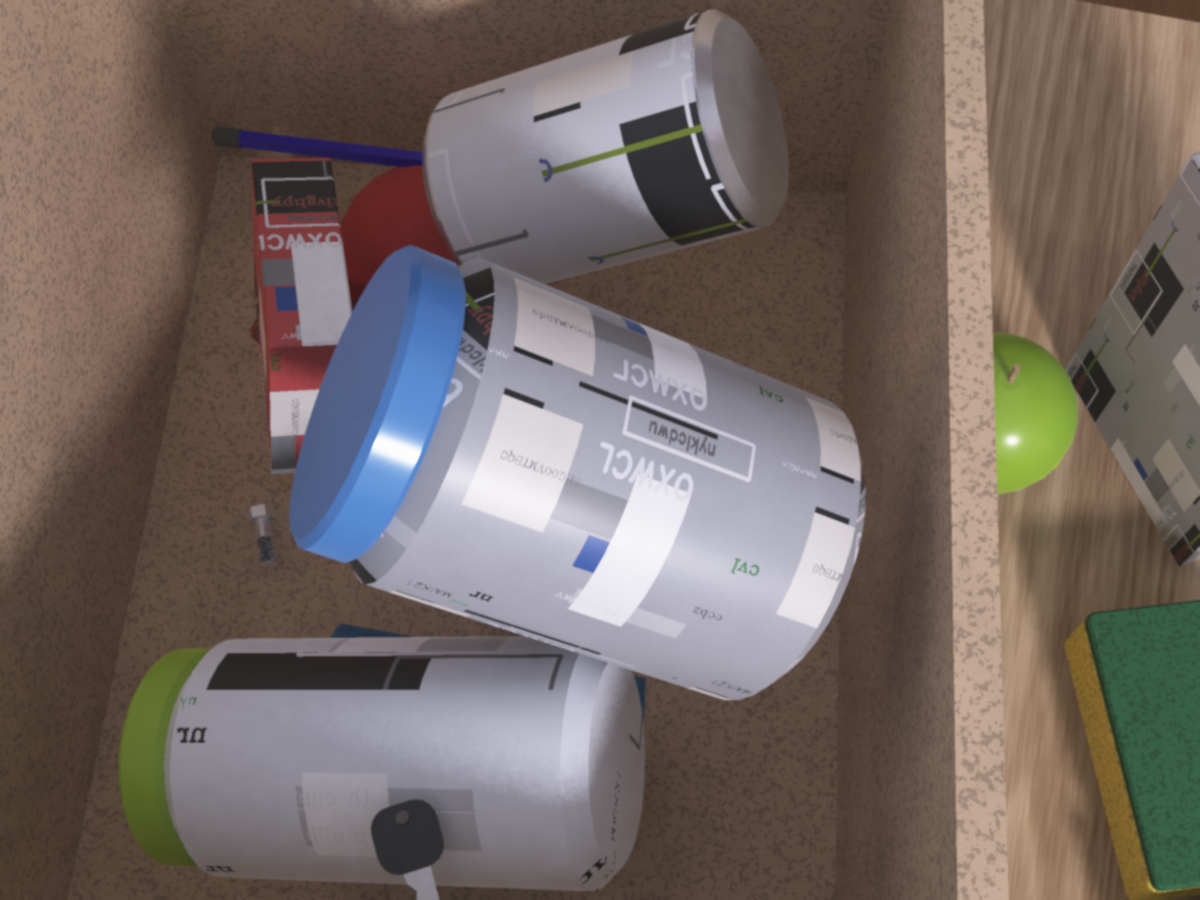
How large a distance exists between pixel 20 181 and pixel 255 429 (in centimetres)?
17.9

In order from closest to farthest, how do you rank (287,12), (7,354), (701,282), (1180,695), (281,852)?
1. (281,852)
2. (7,354)
3. (1180,695)
4. (287,12)
5. (701,282)

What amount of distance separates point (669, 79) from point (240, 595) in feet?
0.871

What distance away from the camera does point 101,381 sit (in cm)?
57.2

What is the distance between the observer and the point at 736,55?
0.525m

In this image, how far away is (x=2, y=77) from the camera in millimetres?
471

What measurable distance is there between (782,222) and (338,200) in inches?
7.64

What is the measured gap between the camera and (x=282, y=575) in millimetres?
622

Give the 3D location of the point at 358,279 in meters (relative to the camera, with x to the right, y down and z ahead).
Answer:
(-0.092, -0.065, 0.603)

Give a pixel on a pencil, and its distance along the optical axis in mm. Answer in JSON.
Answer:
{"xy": [315, 147], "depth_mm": 623}

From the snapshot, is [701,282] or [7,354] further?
[701,282]

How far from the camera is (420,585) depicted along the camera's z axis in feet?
1.291

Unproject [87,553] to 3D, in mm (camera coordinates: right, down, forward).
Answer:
(-184, 37, 569)

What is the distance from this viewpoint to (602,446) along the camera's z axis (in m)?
0.383

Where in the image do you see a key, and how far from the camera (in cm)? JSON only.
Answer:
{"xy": [409, 844], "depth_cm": 42.6}

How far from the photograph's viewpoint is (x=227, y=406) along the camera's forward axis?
65.2 cm

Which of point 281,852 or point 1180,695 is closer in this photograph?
point 281,852

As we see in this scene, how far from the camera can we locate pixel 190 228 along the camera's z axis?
0.665 metres

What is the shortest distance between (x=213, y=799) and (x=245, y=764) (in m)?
0.015
